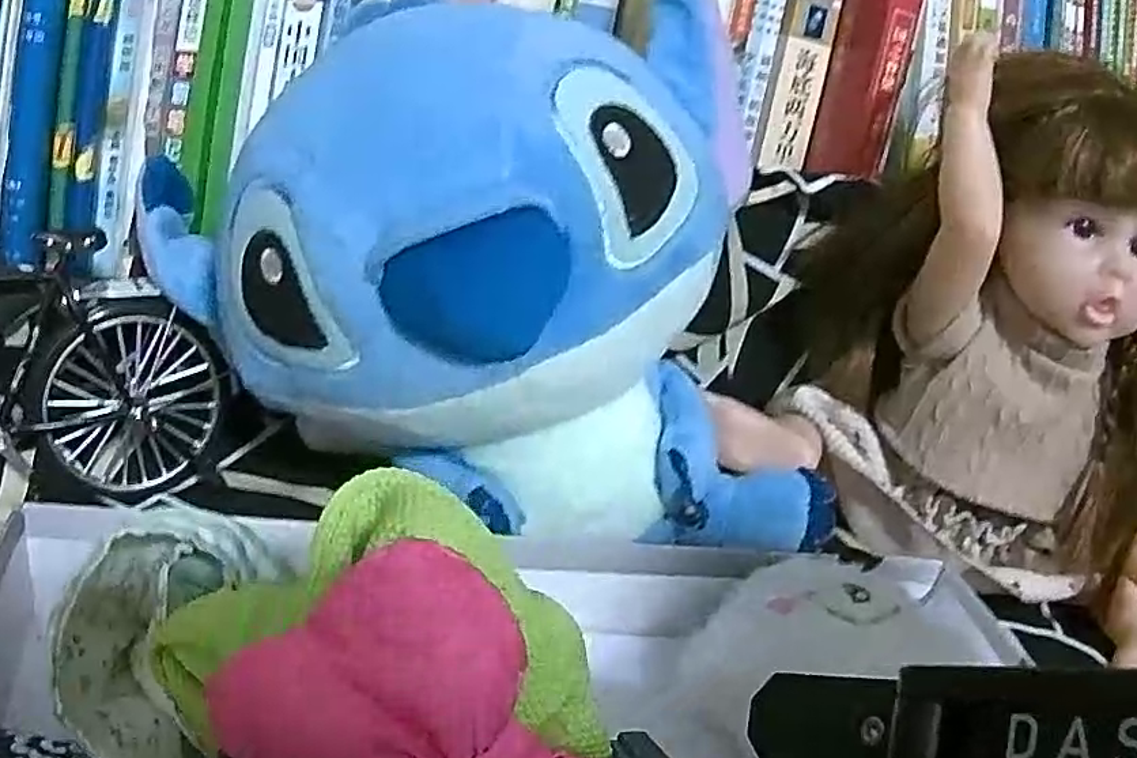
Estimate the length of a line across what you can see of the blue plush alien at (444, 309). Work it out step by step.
True size ~ 14.5 cm
Endpoints: (230, 359), (721, 245)
Size in pixels = sqrt((721 - 230)**2 + (359 - 245)**2) = 504 px
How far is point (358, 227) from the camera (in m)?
0.24
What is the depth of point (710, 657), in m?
0.28
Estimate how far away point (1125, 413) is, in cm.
34.7
